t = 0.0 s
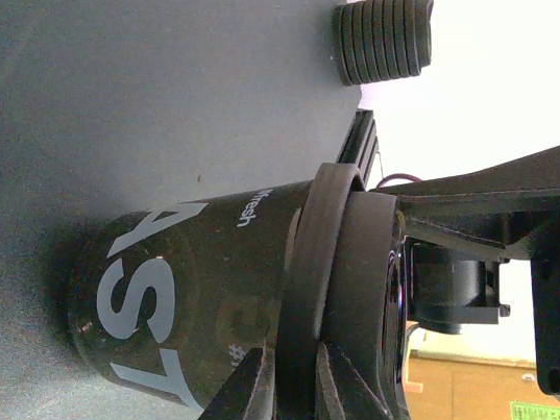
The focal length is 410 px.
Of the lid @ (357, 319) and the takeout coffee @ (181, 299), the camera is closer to the lid.
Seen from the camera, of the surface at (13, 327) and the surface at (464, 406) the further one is the surface at (464, 406).
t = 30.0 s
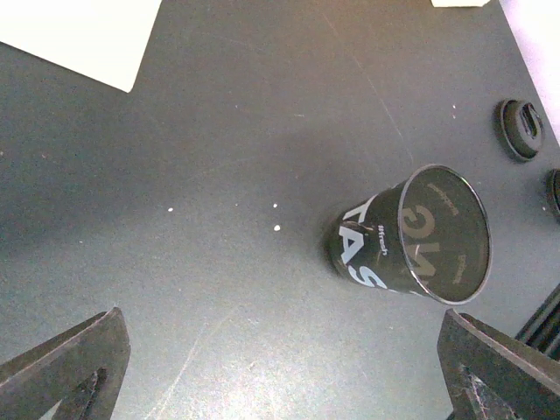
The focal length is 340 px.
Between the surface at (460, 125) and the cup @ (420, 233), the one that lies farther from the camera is the surface at (460, 125).
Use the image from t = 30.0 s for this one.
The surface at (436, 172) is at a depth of 23 cm.
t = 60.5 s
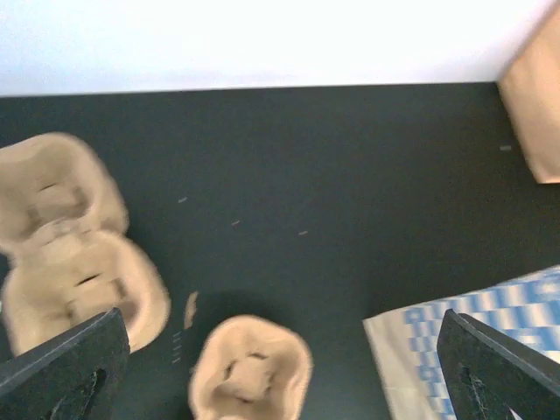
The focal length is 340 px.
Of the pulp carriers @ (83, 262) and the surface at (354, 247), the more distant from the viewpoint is the surface at (354, 247).
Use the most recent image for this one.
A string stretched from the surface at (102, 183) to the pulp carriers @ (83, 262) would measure 8 cm.
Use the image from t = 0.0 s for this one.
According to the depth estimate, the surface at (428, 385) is 333 cm from the camera.
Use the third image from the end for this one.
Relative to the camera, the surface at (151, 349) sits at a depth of 12 cm.
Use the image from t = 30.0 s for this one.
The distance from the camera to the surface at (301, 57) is 31 cm.
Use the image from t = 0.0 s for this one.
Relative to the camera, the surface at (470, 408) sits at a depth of 307 cm.
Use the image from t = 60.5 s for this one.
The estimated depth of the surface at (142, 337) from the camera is 30 cm.
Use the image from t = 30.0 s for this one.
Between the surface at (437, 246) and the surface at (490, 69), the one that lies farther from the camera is the surface at (490, 69).
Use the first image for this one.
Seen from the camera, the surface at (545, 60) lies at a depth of 54 cm.
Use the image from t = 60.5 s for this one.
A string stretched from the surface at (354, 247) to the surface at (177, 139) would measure 29 cm.
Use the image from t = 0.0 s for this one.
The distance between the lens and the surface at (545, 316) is 14 cm.
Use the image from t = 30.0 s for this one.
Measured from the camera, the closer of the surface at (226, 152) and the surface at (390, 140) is the surface at (226, 152).
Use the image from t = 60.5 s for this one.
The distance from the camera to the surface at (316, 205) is 47 cm.
